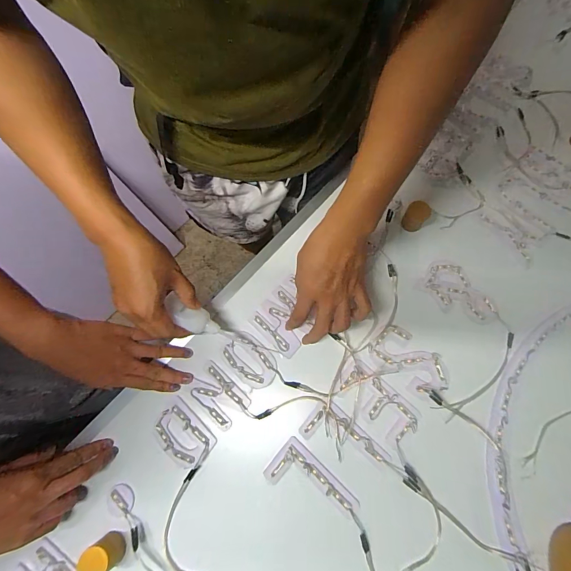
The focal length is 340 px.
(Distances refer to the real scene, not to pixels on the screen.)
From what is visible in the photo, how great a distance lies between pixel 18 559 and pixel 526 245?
0.778 metres

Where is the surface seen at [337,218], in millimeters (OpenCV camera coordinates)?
(61, -83, 397)

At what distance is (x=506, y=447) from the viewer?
0.438 metres

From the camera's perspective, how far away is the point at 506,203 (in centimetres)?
52.6

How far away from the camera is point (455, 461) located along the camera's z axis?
44.0 centimetres

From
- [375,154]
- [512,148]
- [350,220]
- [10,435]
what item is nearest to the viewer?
[375,154]

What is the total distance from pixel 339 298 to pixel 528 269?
300 millimetres

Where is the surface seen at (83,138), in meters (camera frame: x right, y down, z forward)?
(-0.216, -0.160, 0.353)

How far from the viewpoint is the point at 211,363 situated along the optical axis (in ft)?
1.605

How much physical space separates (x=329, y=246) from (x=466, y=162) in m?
0.325

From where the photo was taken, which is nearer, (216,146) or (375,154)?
(375,154)

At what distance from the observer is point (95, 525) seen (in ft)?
1.452

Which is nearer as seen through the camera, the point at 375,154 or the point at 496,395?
the point at 375,154

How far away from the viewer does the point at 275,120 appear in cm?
37.9

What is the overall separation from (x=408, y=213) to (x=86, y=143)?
436 mm

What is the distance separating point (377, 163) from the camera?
35.3cm

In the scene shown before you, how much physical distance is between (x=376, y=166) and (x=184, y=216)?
3.843ft

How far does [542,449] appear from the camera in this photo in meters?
0.437

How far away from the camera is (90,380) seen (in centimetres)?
40.5

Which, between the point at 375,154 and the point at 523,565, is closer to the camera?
the point at 375,154

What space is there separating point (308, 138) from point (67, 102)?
286 mm

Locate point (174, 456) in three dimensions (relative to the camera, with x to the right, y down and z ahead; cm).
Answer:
(-14.2, 21.3, 45.7)

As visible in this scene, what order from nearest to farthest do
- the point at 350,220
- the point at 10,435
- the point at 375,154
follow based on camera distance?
the point at 375,154 < the point at 350,220 < the point at 10,435
